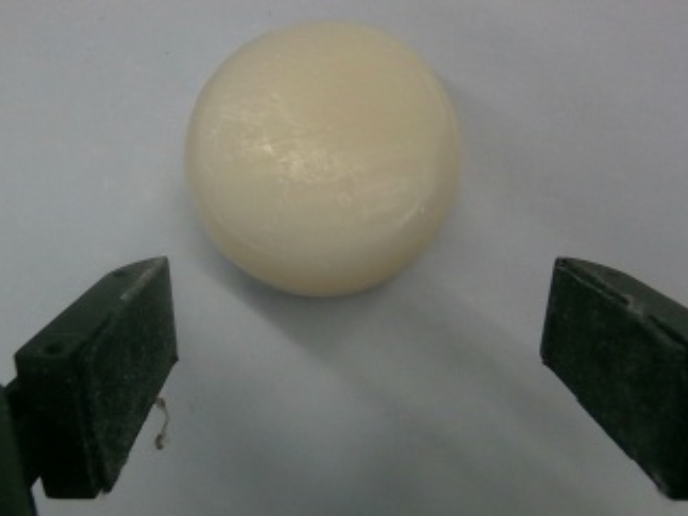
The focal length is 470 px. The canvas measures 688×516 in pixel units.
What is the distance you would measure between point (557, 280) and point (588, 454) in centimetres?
5.9

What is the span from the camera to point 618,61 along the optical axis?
143mm

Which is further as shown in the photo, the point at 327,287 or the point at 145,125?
the point at 145,125

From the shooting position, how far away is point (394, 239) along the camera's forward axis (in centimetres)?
10.1

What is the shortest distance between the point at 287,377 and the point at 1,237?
9.7cm

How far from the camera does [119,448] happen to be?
0.233ft

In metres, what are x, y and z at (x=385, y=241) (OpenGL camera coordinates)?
(0.009, 0.003, -0.100)

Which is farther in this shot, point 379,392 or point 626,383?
point 379,392

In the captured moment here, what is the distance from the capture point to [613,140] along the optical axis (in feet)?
0.453

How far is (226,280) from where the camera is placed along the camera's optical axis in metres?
0.132

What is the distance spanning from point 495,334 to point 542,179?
0.047 m

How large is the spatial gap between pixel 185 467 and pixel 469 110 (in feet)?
0.422

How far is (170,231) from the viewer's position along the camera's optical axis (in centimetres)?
13.5

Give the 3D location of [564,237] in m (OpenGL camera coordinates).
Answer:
(0.061, 0.006, -0.133)

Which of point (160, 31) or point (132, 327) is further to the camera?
point (160, 31)

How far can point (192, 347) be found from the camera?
0.129 m

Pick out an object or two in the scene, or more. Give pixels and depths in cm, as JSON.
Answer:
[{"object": "soap bar", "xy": [325, 158], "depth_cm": 9.9}]

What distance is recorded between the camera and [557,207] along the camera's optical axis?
134mm
